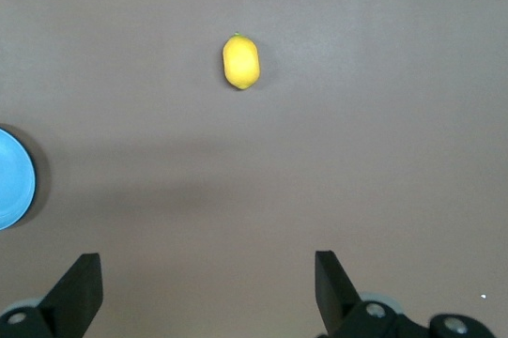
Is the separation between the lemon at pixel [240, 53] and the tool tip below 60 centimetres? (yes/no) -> yes
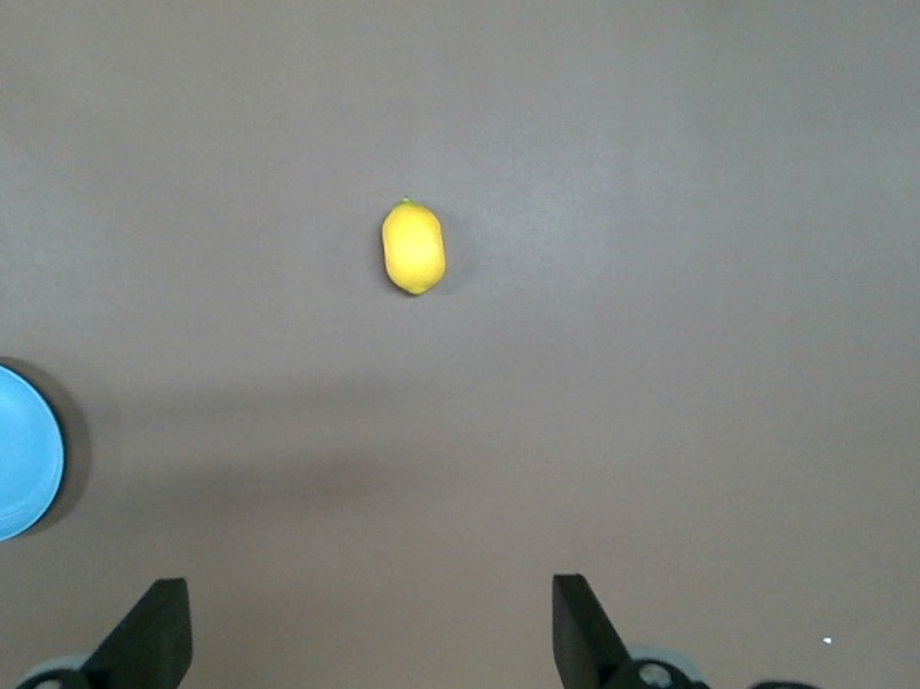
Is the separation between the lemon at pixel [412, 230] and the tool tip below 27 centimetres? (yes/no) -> no
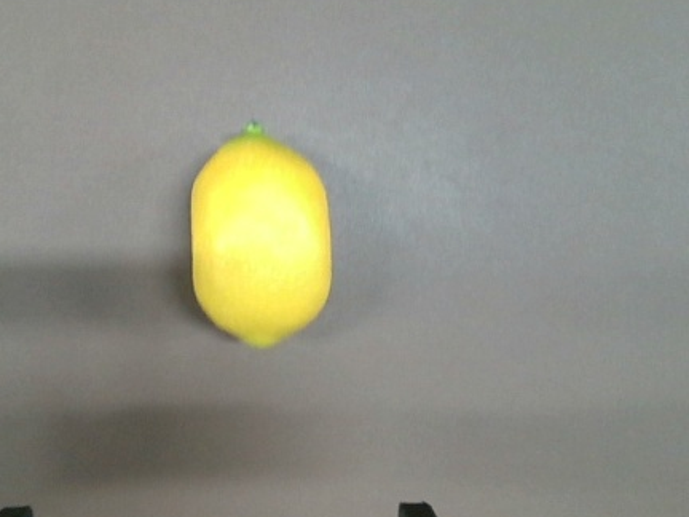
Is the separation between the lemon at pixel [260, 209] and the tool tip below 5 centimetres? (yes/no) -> no
